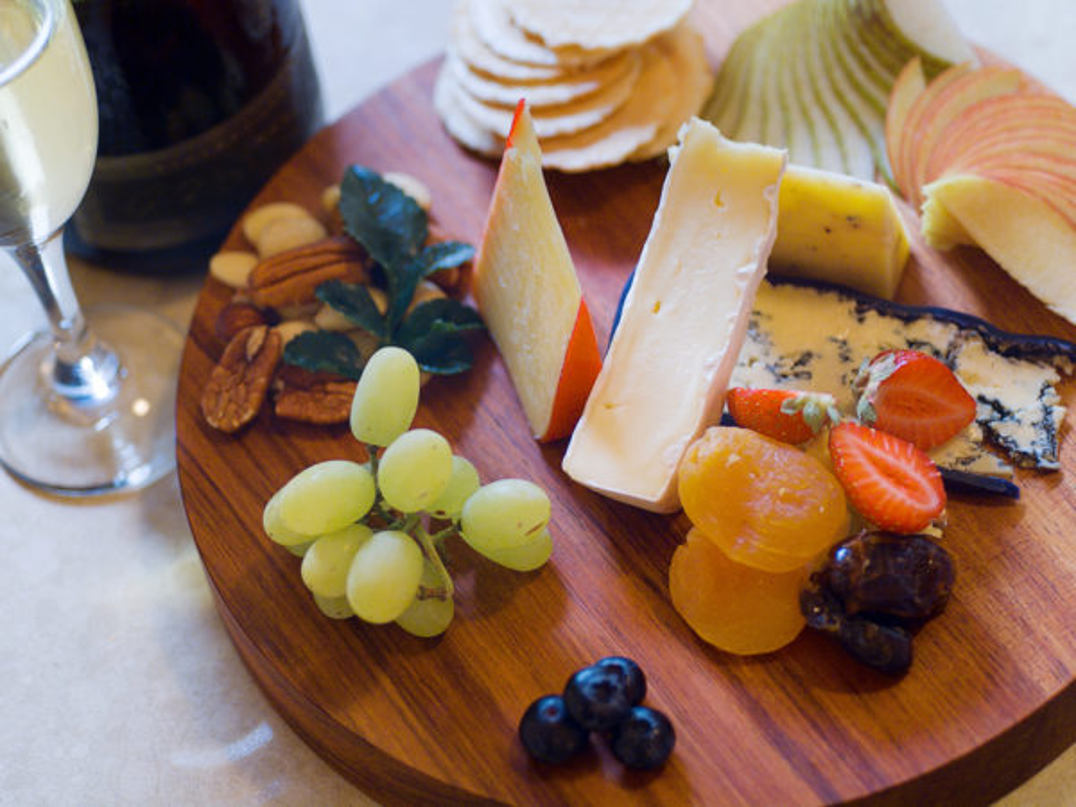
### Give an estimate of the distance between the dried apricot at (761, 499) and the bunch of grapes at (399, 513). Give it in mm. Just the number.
101

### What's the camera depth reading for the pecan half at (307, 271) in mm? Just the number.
559

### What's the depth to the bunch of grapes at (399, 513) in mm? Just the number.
500

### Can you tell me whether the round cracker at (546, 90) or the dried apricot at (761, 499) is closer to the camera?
dried apricot

